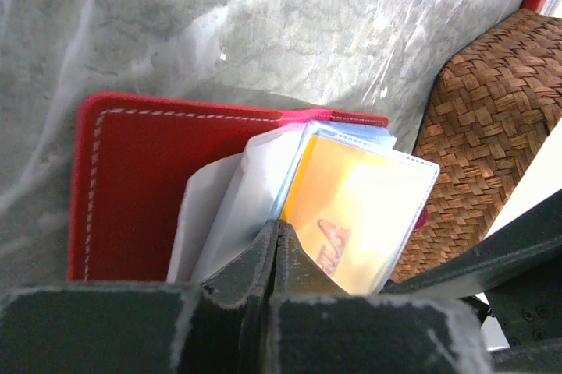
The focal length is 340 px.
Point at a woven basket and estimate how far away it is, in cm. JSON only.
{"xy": [507, 83], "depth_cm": 21.4}
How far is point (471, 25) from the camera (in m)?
0.241
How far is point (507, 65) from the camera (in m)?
0.225
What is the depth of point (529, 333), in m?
0.166
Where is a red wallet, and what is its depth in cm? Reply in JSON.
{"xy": [149, 139], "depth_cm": 8.3}
